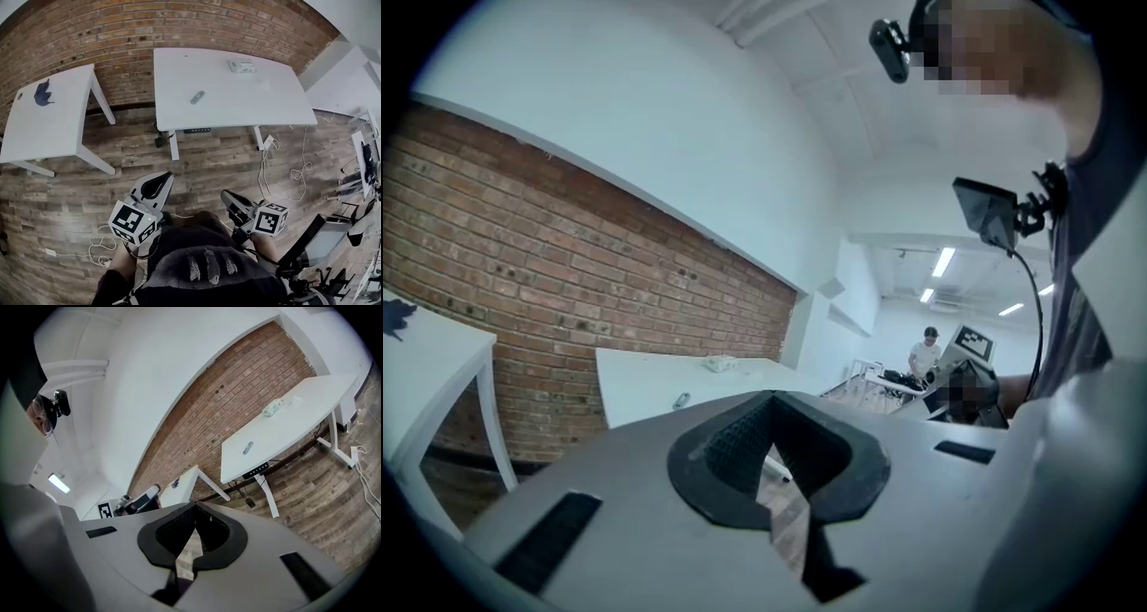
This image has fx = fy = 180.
Measured from the camera, the closer of point column 822, row 328 and the knife at pixel column 683, row 399 is the knife at pixel column 683, row 399.
Between point column 803, row 205 and point column 875, row 265, the greater distance from the camera belongs to point column 875, row 265.
The camera's distance to point column 837, row 267 comes out to 1.55 metres.
Looking through the camera, point column 818, row 221 is about 1.59 metres away.
The depth of point column 644, row 401 is 0.42 metres.
Looking through the camera, point column 852, row 208 is about 1.63 metres away.
